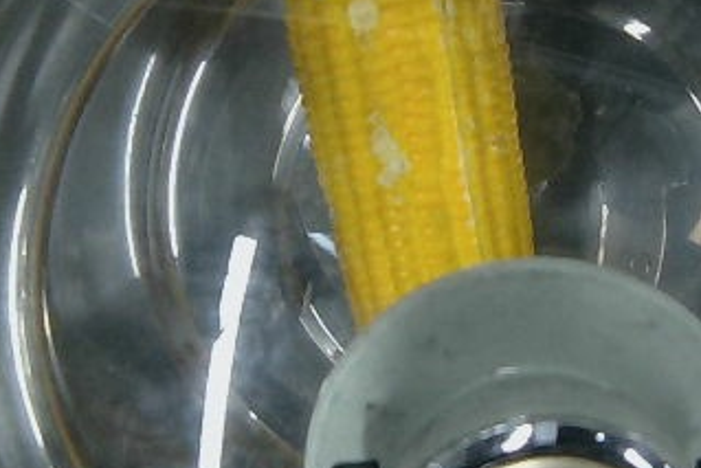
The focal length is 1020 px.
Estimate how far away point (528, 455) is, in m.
0.127
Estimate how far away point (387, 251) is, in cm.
24.2
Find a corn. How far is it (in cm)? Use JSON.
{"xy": [396, 29], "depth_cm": 22.7}
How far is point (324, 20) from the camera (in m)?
0.229
